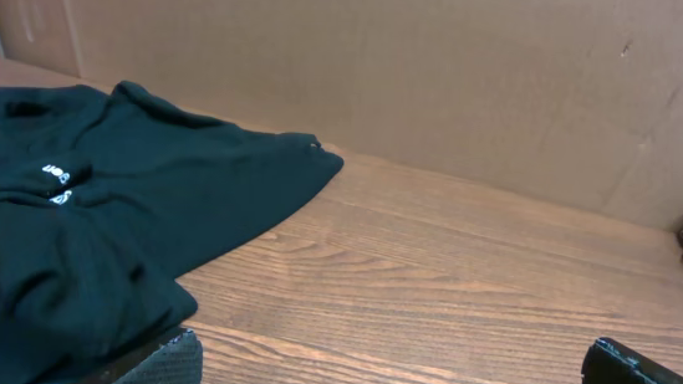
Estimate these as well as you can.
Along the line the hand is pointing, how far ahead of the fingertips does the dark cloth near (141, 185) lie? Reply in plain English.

Only counting the approach direction, the dark cloth is forward of the fingertip plane by 269 millimeters.

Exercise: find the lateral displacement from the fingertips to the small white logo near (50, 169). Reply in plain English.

I need to move sideways to line up with the small white logo near (50, 169), and the move is 280 millimeters to the left.

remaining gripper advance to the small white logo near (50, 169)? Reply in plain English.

For the fingertips to be even with the small white logo near (50, 169), the arm must advance 234 millimeters.

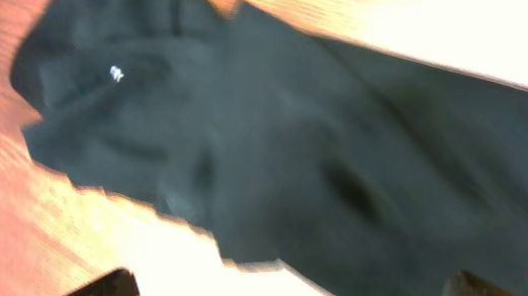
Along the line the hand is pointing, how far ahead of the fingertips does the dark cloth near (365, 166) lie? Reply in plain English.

Only counting the approach direction, the dark cloth near (365, 166) is forward of the fingertip plane by 115 millimeters.

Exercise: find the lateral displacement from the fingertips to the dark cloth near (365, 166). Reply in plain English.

I need to move sideways to line up with the dark cloth near (365, 166), and the move is 47 millimeters to the right.

